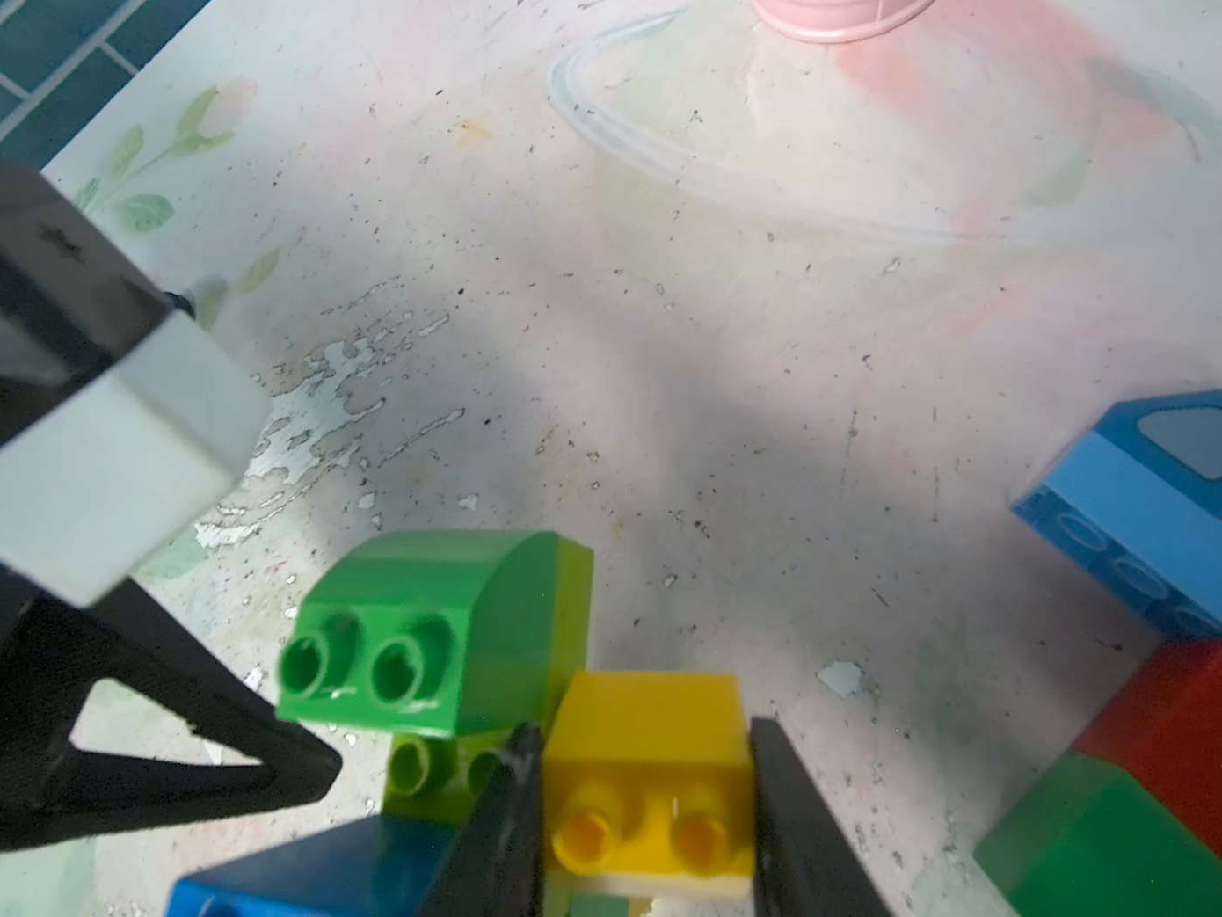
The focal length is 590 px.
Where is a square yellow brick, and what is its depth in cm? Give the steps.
Location: (651, 753)
Edges: (544, 783), (753, 785)
Apparent size = √((753 - 544)² + (785 - 783)²) = 209 px
Physical size ≈ 2.9 cm
Distance from the camera = focal length · physical size / apparent size = 590 · 2.9 / 209 = 8.2 cm
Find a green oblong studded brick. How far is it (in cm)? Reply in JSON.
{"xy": [1090, 848], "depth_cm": 13.3}
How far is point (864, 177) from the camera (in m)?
0.244
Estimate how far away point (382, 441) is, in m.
0.264
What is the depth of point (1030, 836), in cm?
14.5
